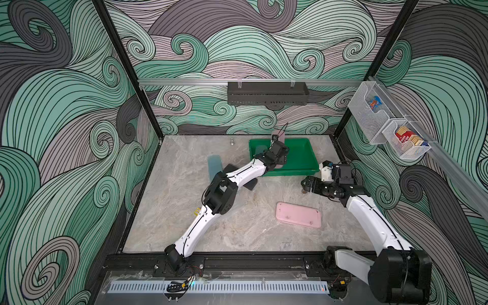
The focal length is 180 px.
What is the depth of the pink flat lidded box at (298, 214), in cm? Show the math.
Edges: (275, 210), (321, 219)
True span ≈ 21.3 cm
Span in the image = √((321 − 275)² + (219 − 210)²) = 47 px
Depth = focal length × true span / span in the image = 180 × 21.3 / 47 = 81.6 cm
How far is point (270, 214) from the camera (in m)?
0.894
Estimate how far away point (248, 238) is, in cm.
82.4
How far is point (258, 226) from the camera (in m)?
0.861
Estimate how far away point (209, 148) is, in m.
1.167
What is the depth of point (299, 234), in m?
0.834
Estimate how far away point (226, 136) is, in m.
1.236
